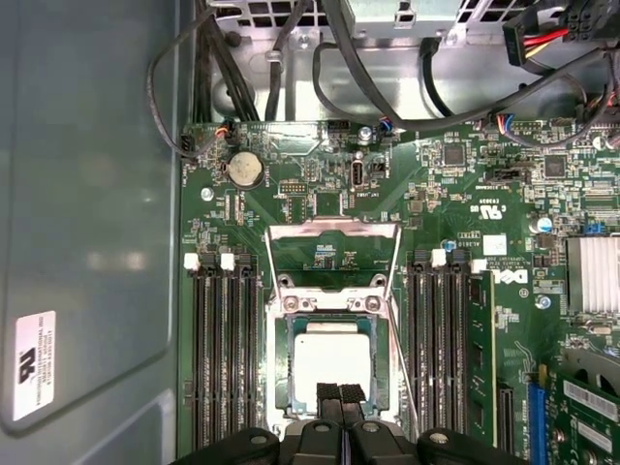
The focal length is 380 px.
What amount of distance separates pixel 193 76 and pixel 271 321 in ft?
0.533

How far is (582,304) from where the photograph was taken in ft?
0.674

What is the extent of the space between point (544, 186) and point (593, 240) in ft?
0.129

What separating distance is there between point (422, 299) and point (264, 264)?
3.67 inches

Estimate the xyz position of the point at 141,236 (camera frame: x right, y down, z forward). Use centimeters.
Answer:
(-8.4, 0.0, 19.0)

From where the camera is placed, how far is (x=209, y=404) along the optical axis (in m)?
0.220

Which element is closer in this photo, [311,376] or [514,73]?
[311,376]

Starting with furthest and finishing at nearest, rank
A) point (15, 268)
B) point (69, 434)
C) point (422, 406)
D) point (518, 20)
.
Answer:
point (422, 406) → point (518, 20) → point (69, 434) → point (15, 268)

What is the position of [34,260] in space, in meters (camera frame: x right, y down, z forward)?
(-0.086, 0.007, 0.118)

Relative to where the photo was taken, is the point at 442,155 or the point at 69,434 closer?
the point at 69,434

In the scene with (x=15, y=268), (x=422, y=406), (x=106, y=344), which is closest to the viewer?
(x=15, y=268)

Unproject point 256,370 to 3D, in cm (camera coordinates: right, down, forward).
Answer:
(-3.1, 7.7, 22.2)

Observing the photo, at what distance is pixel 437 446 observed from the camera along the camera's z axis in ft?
0.306

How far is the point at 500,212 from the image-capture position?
221 mm

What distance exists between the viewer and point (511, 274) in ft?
0.719

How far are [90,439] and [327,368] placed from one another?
116 mm

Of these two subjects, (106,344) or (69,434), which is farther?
(106,344)

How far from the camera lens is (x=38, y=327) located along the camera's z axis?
0.120 meters

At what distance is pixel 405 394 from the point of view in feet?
0.712

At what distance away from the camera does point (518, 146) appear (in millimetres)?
223

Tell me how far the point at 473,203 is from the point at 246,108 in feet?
0.495

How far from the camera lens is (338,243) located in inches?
8.86

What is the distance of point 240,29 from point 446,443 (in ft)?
0.812
